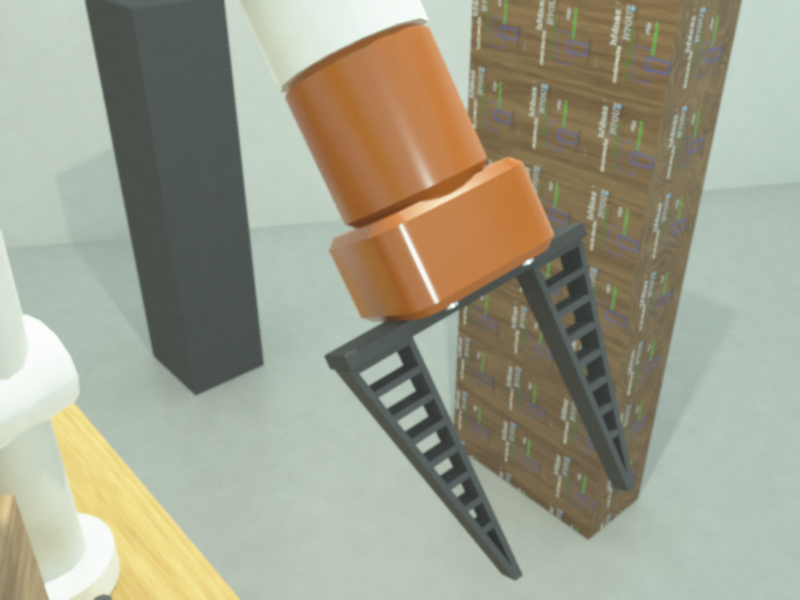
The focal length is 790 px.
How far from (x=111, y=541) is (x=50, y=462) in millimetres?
109

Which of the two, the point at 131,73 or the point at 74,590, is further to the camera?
the point at 131,73

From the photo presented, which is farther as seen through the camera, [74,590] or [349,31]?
[74,590]

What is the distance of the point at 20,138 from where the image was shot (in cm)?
284.0

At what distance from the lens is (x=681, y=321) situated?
2575mm

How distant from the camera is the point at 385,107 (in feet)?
0.82

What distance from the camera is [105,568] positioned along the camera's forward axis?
2.040ft

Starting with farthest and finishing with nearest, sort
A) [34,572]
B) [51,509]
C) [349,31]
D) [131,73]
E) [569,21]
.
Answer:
[131,73]
[569,21]
[51,509]
[34,572]
[349,31]

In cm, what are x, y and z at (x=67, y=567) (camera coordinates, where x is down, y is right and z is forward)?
(20.6, -25.7, 61.1)

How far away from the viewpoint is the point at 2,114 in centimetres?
278.8

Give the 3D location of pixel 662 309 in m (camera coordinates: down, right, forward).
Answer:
(0.019, 0.520, 1.568)

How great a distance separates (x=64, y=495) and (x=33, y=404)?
9.7 centimetres

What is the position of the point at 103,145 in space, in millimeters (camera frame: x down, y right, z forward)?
(-568, -1090, 2909)

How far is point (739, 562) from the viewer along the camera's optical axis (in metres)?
1.73

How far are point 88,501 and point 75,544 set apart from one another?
11.8 centimetres

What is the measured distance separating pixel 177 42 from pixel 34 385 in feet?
4.74

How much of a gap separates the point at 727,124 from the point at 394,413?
11.458ft

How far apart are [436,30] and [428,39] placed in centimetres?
282.7

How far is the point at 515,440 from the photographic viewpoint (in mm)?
1853

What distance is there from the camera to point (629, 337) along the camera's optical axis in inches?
59.75

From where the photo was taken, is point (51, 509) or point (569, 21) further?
point (569, 21)

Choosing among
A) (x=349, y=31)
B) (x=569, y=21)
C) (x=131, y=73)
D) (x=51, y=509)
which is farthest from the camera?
(x=131, y=73)

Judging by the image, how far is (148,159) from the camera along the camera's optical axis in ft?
6.27
